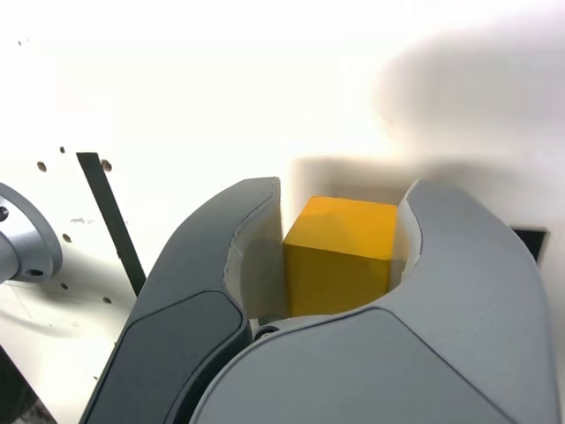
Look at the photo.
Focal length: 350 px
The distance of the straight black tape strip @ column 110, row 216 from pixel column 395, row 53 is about 0.226m.
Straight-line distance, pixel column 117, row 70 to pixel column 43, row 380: 0.487m.
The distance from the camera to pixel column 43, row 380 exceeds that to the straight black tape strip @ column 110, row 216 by 0.216m.
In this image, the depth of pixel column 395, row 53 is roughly 0.152m.
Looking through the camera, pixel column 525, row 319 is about 0.059m away.
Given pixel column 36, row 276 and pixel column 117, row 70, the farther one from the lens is pixel column 36, row 276.
